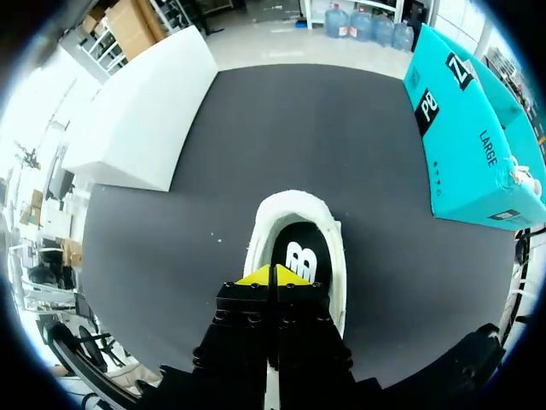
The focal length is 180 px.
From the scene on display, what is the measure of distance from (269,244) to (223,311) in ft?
0.232

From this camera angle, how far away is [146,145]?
0.198m

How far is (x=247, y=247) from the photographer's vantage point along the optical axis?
218mm

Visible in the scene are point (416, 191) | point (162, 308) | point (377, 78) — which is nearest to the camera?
point (416, 191)

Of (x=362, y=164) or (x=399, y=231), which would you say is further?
(x=362, y=164)

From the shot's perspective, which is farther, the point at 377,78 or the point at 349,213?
the point at 377,78

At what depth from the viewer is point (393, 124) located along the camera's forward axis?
0.225 metres

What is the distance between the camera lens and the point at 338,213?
209 mm

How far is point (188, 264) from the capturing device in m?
0.226

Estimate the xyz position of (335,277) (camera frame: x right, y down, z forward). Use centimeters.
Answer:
(4.2, 5.2, 11.2)

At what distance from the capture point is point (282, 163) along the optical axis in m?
0.239

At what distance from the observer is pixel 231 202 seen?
238 millimetres

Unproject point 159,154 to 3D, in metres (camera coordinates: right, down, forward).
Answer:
(-0.175, -0.072, 0.230)

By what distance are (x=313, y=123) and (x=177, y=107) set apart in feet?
0.737

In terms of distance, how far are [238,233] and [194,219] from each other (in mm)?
72

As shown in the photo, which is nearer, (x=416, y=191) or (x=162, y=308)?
(x=416, y=191)

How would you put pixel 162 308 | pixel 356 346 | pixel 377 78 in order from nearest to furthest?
pixel 356 346
pixel 162 308
pixel 377 78

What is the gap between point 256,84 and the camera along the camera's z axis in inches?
11.57

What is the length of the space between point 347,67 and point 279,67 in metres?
0.142

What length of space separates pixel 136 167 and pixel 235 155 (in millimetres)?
145

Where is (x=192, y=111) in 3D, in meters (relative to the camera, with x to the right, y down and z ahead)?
(-0.154, -0.169, 0.285)

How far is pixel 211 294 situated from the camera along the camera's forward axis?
0.688ft

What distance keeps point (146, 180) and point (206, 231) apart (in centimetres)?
11.8
